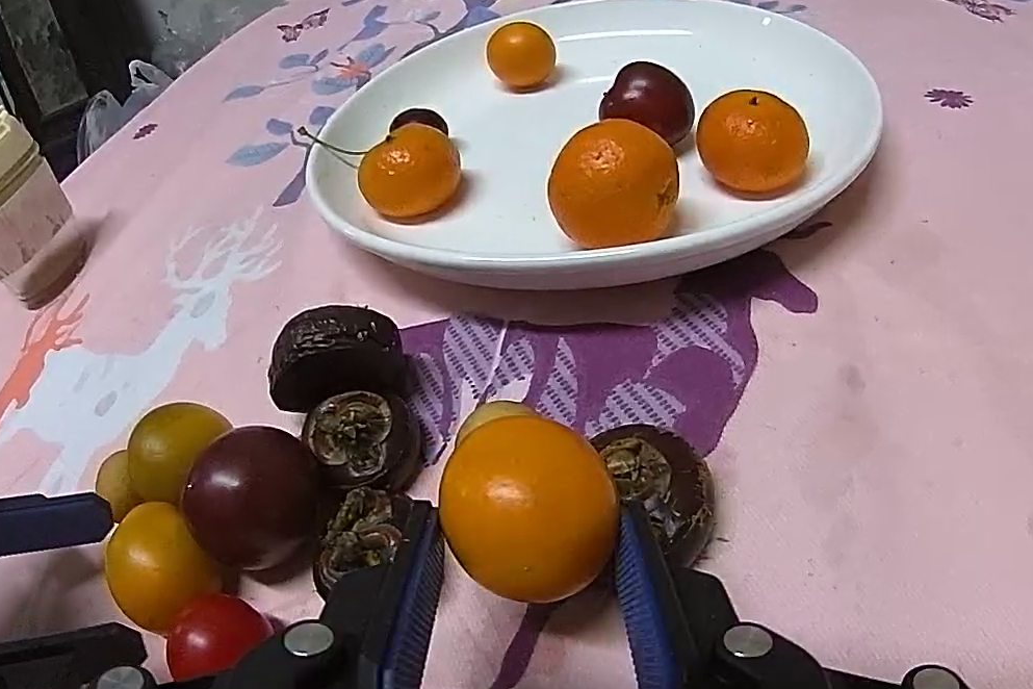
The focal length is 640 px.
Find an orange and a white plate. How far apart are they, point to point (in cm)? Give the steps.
Orange: pixel (528, 502), depth ≈ 10.9 cm
White plate: pixel (506, 173), depth ≈ 27.7 cm
Difference across the image ≈ 10.7 cm
Depth difference = 27.7 - 10.9 = 16.8 cm
Straight-line distance = √(difference across the image² + depth difference²) = √(10.7² + 16.8²) = 19.9 cm
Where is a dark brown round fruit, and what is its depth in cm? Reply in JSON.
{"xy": [252, 496], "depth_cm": 15.3}
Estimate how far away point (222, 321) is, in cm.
26.3
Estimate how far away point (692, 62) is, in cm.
30.9
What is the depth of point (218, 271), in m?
0.292
